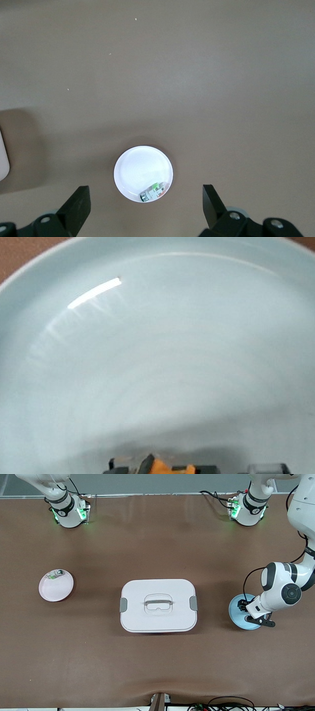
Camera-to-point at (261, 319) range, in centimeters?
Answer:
14.5 centimetres
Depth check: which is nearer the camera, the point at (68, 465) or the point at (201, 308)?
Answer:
the point at (201, 308)
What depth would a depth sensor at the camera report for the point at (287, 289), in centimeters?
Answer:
13.8 centimetres
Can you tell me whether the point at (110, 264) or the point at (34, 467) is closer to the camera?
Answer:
the point at (110, 264)
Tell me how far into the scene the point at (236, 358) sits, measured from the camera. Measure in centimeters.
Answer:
15.1 centimetres
